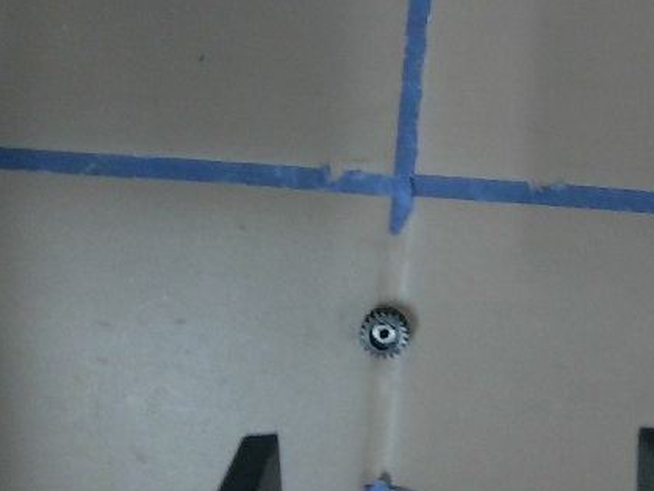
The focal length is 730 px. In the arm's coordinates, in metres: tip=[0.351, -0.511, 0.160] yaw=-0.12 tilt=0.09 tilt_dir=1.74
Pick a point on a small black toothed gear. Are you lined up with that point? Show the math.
Small black toothed gear: at (387, 332)
Spot straight below the gripper: (439, 316)
Gap right in the picture ≈ -0.023 m
Gap up in the picture ≈ -0.006 m
Picture right, in the arm's axes = (cos(yaw), sin(yaw)) = (cos(-0.12), sin(-0.12)) = (0.993, -0.120)
Picture up, in the arm's axes = (-sin(yaw), cos(yaw)) = (0.120, 0.993)
Move = gap right × picture right + gap up × picture up = -0.023 × (0.993, -0.120) + (-0.006) × (0.120, 0.993) = (-0.024, -0.003) m
Target = tip + move = (0.351, -0.511) + (-0.024, -0.003) = (0.327, -0.514) m
Length of the move = √((-0.024)² + (-0.003)²) = 0.024 m
Lined up (within 0.02 m)? 0.024 ≥ 0.02, so no
